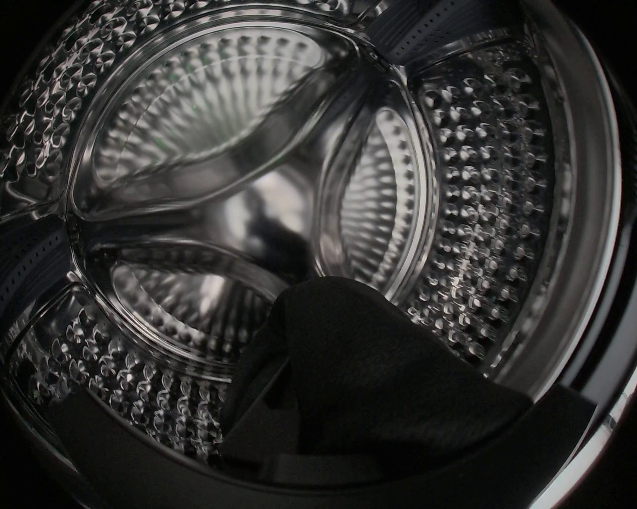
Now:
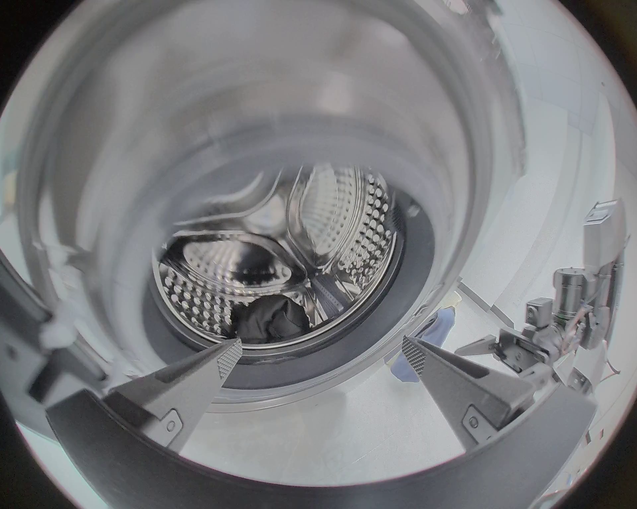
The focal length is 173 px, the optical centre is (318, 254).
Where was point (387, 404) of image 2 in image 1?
out of view
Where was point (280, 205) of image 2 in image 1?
[301, 190]
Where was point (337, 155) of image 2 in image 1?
moved
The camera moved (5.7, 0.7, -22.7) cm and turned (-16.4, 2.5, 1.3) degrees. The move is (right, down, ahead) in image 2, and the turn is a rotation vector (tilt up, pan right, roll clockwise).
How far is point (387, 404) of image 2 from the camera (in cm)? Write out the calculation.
In image 1: out of view, so can't triangulate
Estimated depth ≈ 48.7 cm
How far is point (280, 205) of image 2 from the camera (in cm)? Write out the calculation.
In image 1: (301, 190)
Lens distortion: small
Without the rotation = (301, 190) rotated by (16.4, -2.5, -1.3) degrees = (287, 125)
Disparity in y = 125 − 205 = -80 px
Pixels from centre = 125 − 254 = -129 px
Depth = (focal length × move down − pixels from centre × move ahead) ÷ disparity = (173 × 0.7 − (-129) × (-22.7)) ÷ (-80) = (121.1 − 2928.3) ÷ (-80) = -2807.2 ÷ (-80) = 35.1 cm
